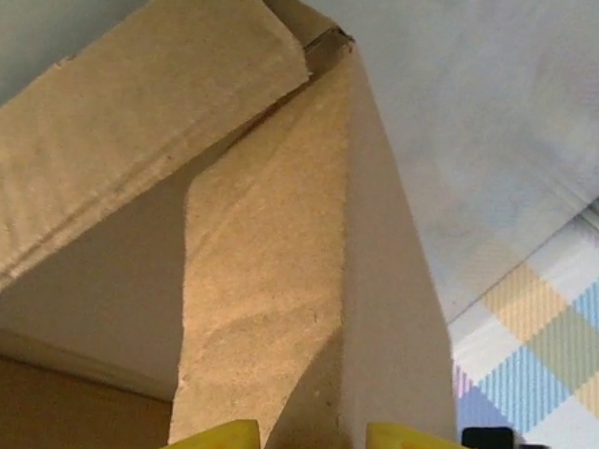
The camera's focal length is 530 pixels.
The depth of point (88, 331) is 24.3 centimetres.
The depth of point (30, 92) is 13.7 centimetres.
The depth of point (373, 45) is 22.9 centimetres.
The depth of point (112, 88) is 12.6 centimetres.
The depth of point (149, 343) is 27.7 centimetres.
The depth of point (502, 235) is 55.6 centimetres.
